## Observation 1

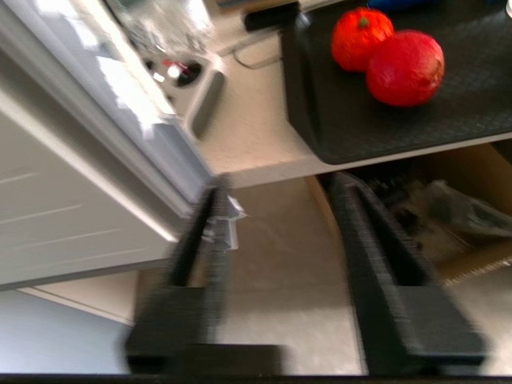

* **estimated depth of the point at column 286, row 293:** 119.5 centimeters
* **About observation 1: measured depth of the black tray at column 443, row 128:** 38.8 centimeters
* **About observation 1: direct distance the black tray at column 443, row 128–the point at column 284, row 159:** 18.7 centimeters
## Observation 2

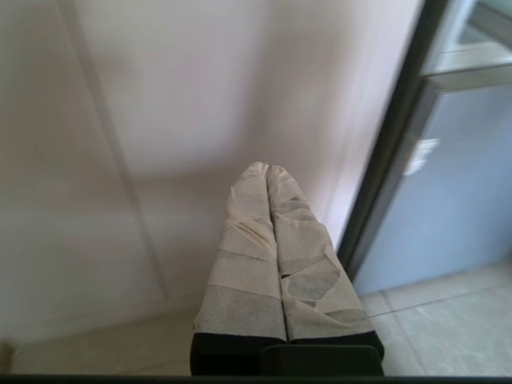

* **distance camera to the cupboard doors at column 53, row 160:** 58.5 centimeters
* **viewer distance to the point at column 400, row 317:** 113.4 centimeters
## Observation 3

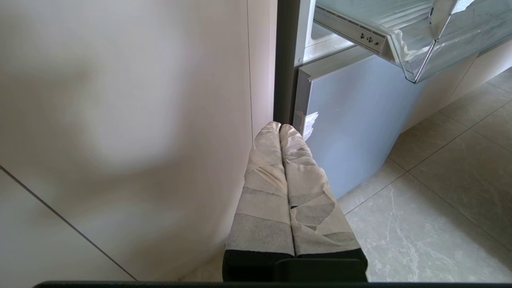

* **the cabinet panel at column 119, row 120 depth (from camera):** 46.6 centimeters
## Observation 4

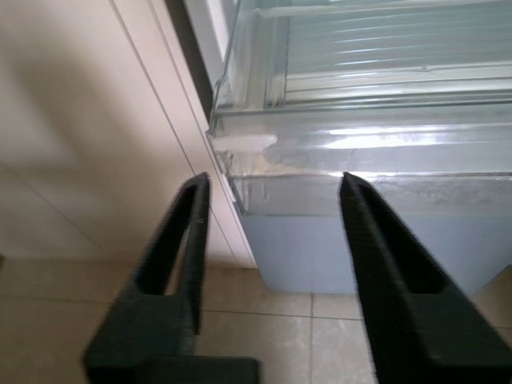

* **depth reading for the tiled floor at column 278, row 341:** 111.8 centimeters
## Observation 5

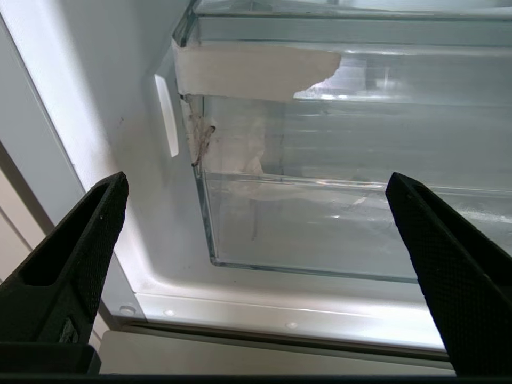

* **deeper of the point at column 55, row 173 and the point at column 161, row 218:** The point at column 161, row 218
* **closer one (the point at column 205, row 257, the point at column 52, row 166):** The point at column 52, row 166
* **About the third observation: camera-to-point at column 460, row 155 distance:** 138.3 centimeters
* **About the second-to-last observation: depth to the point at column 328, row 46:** 53.8 centimeters
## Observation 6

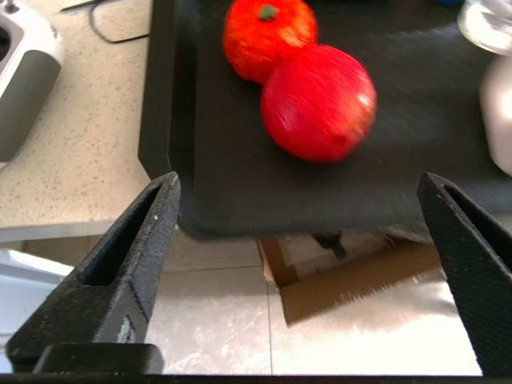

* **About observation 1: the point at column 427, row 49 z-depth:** 37.3 centimeters
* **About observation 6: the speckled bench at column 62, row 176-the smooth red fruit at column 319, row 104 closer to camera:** The smooth red fruit
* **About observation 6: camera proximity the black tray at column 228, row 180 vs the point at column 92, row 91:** The black tray at column 228, row 180
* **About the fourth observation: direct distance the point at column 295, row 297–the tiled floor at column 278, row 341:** 14.1 centimeters
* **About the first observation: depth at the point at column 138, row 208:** 34.8 centimeters
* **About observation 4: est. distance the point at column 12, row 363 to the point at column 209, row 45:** 124.3 centimeters
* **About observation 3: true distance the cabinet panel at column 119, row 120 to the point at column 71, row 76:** 10.5 centimeters
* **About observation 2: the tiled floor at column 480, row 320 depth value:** 114.5 centimeters
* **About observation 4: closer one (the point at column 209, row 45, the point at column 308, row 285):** The point at column 209, row 45
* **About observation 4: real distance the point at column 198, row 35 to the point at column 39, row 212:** 79.8 centimeters
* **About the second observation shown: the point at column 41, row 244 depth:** 71.8 centimeters
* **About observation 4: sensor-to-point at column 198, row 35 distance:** 49.9 centimeters
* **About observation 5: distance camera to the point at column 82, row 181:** 15.4 centimeters
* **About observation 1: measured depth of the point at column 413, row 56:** 37.3 centimeters
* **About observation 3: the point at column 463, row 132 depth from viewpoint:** 148.2 centimeters
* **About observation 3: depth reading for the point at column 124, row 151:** 51.2 centimeters
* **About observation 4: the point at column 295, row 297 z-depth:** 117.6 centimeters
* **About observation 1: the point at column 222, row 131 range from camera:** 51.9 centimeters
